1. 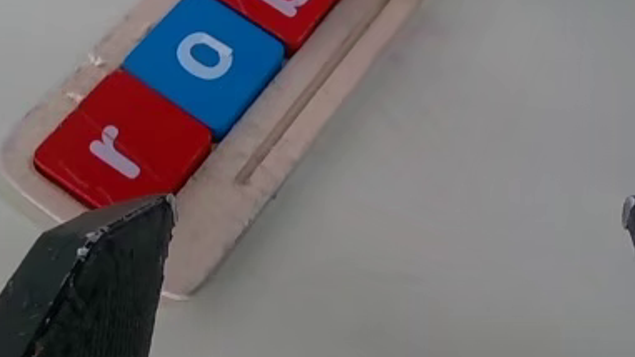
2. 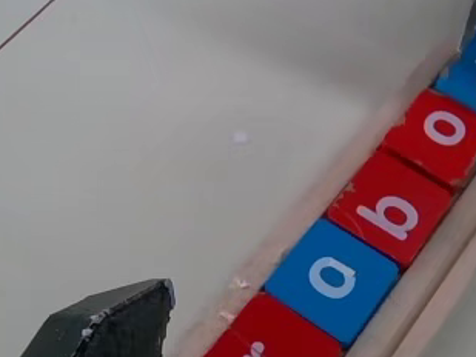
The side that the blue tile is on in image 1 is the left.
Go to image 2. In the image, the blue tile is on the right.
